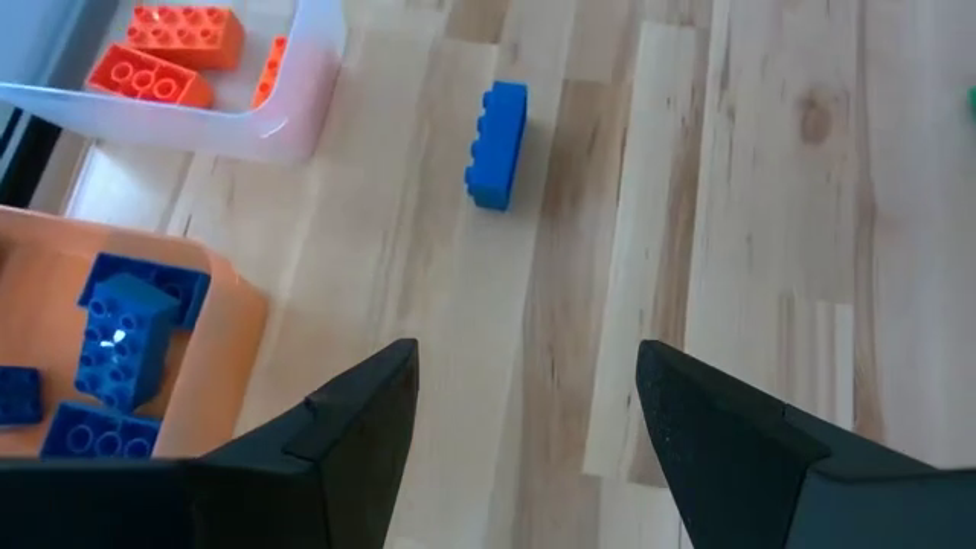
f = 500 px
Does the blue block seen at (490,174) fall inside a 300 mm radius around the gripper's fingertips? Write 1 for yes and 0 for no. 1
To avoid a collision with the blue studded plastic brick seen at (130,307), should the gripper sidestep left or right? right
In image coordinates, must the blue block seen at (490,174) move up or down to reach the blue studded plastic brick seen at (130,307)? down
